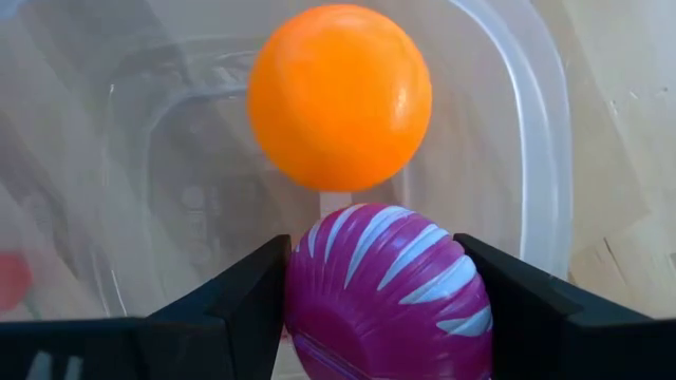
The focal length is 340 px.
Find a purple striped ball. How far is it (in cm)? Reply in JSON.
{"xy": [388, 318], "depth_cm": 6.8}
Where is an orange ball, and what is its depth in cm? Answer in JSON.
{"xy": [339, 101], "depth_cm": 8.3}
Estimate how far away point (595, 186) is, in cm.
14.2
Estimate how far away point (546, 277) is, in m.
0.075
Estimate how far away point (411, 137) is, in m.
0.092
